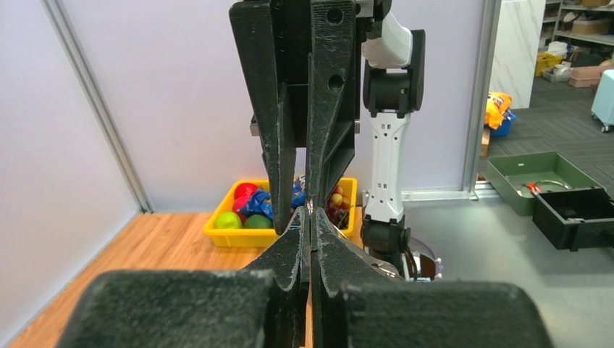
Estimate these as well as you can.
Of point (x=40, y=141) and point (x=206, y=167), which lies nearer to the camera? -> point (x=40, y=141)
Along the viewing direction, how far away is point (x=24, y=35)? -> 70.9 centimeters
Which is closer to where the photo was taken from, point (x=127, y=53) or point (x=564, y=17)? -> point (x=127, y=53)
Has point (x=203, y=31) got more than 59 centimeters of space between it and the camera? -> yes
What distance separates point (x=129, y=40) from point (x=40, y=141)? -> 32.5 centimeters
